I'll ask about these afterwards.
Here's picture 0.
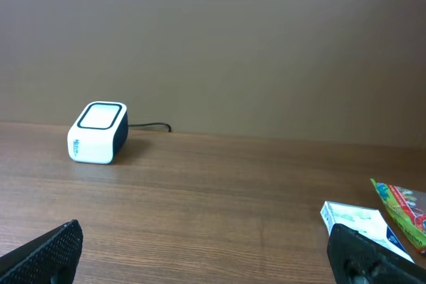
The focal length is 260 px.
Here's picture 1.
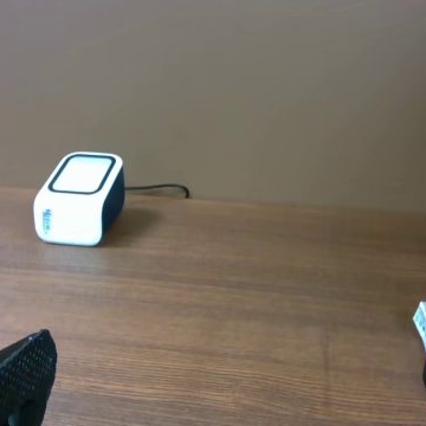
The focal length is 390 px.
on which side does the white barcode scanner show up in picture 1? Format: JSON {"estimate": "left"}
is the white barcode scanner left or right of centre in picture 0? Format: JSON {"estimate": "left"}
